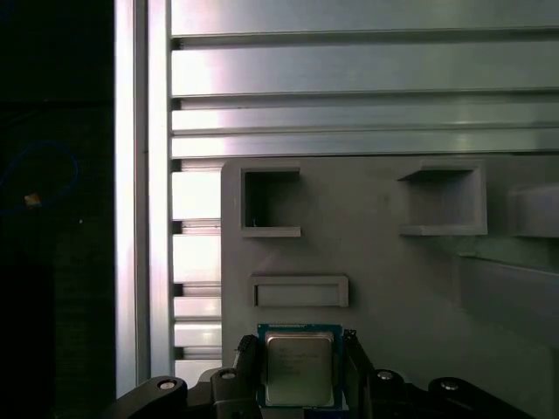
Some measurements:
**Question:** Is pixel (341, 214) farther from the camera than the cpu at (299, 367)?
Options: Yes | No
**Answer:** Yes

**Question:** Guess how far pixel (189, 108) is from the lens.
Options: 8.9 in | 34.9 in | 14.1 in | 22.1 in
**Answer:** 8.9 in

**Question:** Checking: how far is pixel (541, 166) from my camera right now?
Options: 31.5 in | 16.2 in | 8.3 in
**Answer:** 8.3 in

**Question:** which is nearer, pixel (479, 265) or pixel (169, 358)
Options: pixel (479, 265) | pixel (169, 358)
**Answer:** pixel (479, 265)

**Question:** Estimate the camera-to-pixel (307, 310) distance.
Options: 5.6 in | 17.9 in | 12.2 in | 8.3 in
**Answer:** 8.3 in

